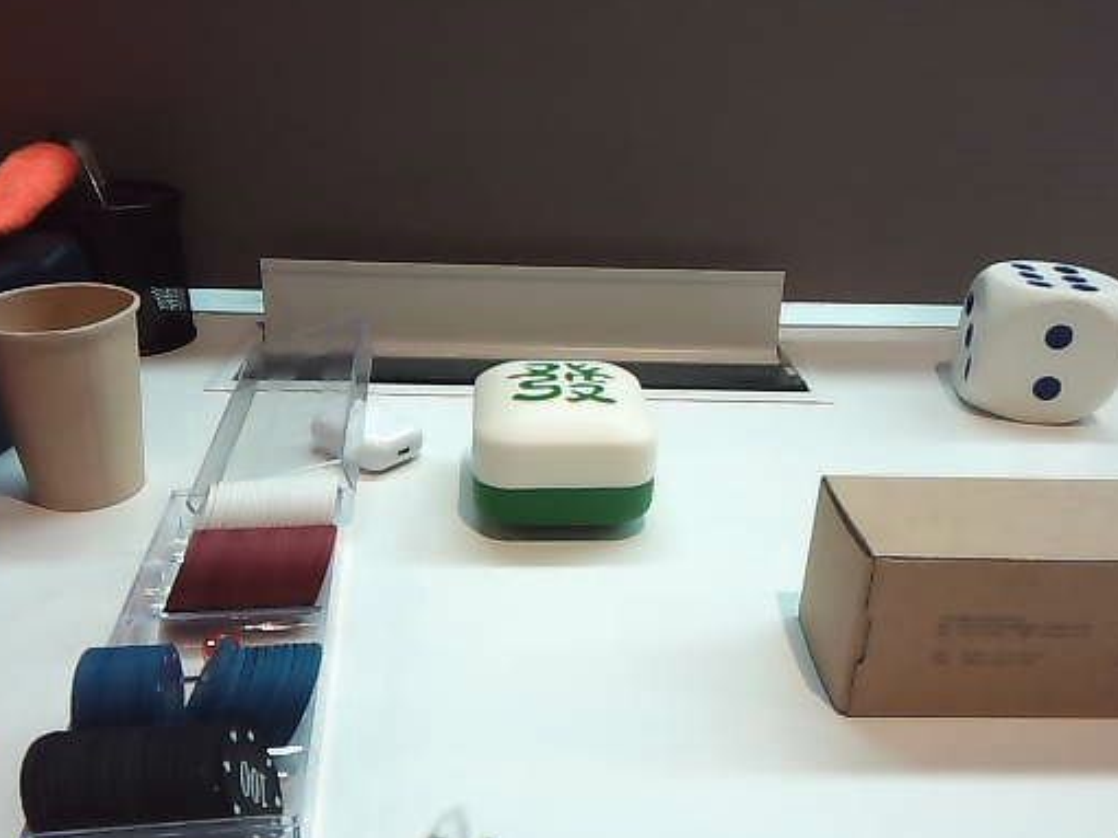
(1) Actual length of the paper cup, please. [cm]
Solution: 10.9 centimeters
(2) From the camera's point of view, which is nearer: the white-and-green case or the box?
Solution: The box
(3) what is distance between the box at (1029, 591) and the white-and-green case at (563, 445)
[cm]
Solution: 19.8 centimeters
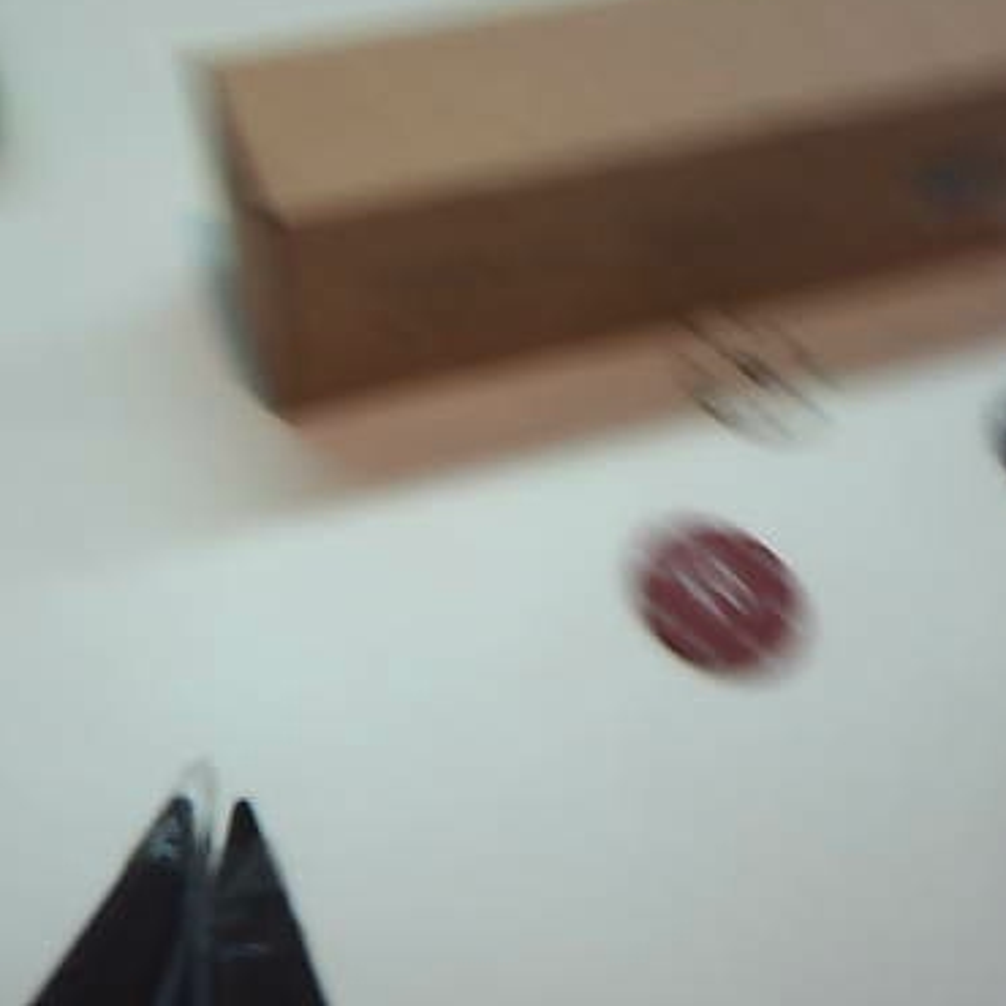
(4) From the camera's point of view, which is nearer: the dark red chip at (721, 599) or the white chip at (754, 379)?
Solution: The dark red chip
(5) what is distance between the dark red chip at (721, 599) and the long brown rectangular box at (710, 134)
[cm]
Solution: 11.1 centimeters
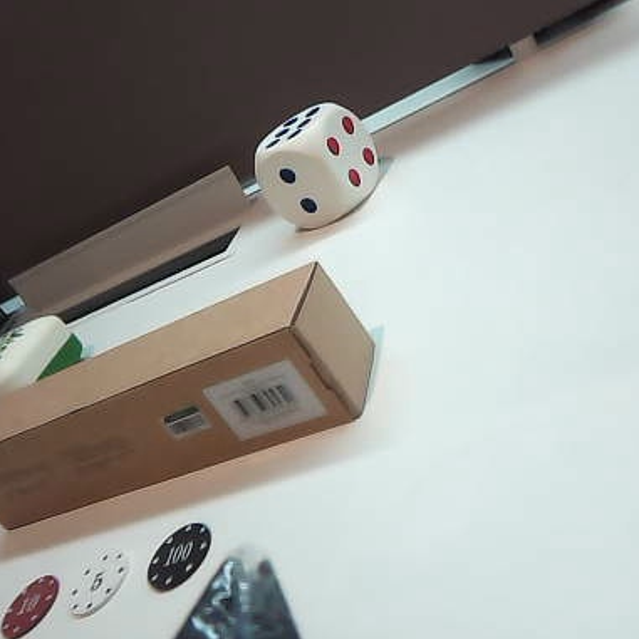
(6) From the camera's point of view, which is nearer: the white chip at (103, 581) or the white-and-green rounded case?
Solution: The white chip
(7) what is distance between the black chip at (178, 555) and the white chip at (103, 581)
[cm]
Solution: 5.4 centimeters
